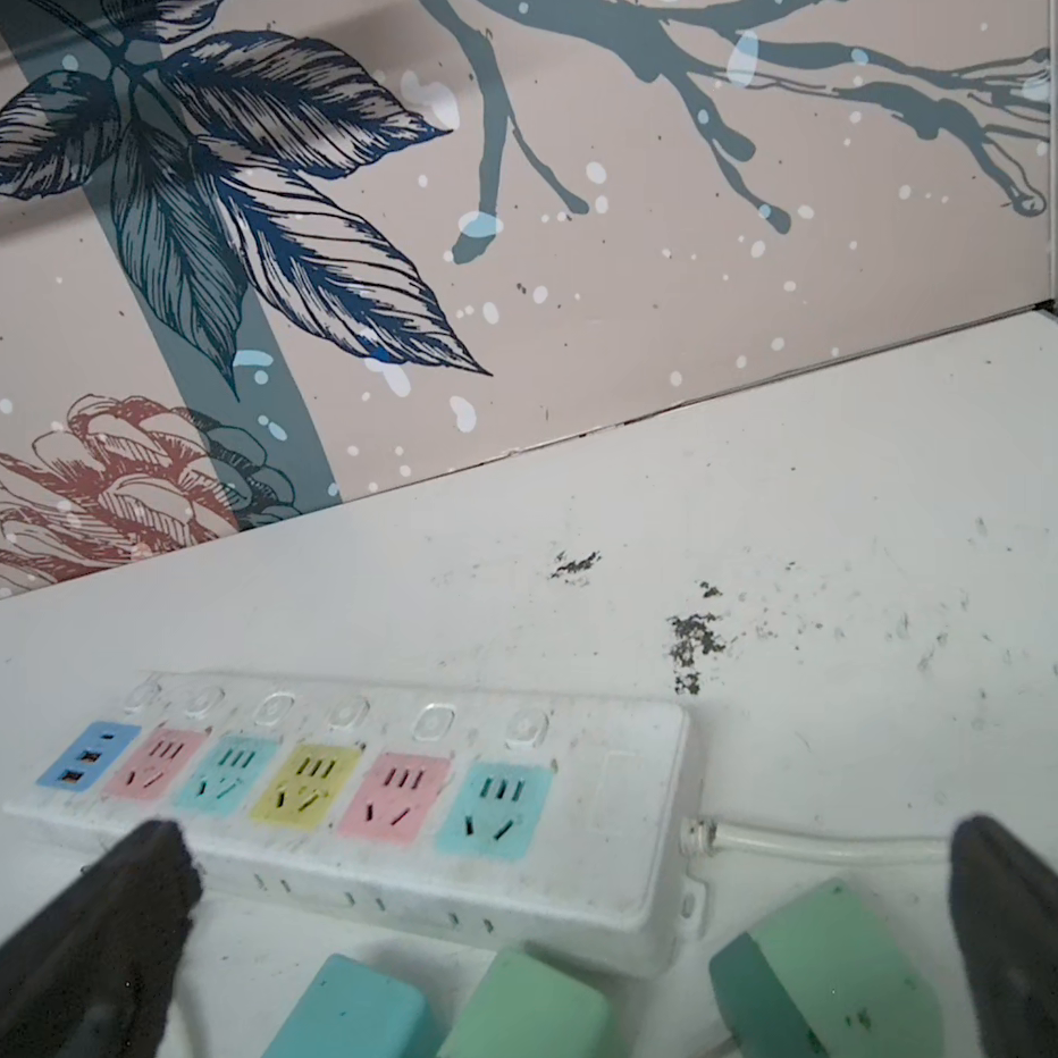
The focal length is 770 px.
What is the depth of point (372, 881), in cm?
25.5
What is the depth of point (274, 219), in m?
0.53
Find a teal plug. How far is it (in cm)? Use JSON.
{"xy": [824, 999], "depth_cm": 19.2}
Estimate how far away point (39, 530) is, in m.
0.61
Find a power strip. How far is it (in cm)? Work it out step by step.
Position in the image: (476, 819)
Edge pixels: (350, 917), (365, 684)
Apparent size = √((365 - 350)² + (917 - 684)²) = 233 px
True size ≈ 8.5 cm
Depth = focal length × true size / apparent size = 770 × 8.5 / 233 = 28.1 cm
